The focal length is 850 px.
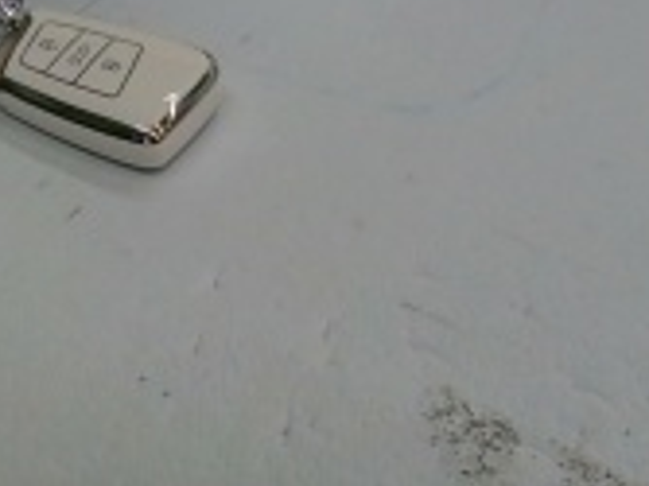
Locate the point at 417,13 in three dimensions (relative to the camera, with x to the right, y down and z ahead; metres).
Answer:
(0.027, -0.071, 0.278)

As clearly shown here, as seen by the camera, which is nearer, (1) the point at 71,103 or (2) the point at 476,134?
(1) the point at 71,103

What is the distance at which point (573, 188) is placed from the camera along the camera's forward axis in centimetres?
22.5

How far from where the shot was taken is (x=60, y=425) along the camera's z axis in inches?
6.43

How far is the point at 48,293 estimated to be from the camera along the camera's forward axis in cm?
18.7

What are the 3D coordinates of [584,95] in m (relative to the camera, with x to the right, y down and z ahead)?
(0.070, -0.040, 0.253)

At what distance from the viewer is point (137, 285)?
0.191m

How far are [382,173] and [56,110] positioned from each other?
8.7cm

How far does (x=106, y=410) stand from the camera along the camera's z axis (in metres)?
0.167

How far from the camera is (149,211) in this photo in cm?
20.8

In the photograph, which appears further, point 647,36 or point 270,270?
point 647,36

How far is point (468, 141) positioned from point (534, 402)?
0.082m

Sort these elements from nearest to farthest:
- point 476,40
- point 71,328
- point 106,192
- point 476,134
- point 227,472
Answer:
point 227,472 → point 71,328 → point 106,192 → point 476,134 → point 476,40

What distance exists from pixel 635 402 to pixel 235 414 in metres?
0.080

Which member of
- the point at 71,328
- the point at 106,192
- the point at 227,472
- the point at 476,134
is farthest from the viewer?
the point at 476,134

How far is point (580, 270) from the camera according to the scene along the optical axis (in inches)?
8.08

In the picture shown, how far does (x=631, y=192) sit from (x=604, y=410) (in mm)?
68

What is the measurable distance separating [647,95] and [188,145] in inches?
5.04

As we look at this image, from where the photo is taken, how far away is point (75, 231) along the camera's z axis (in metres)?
0.201

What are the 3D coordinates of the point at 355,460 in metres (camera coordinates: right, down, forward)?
(0.006, 0.042, 0.165)

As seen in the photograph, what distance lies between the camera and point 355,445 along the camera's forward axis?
0.548 feet

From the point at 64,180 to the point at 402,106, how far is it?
96mm

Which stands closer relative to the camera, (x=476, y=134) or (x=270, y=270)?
(x=270, y=270)
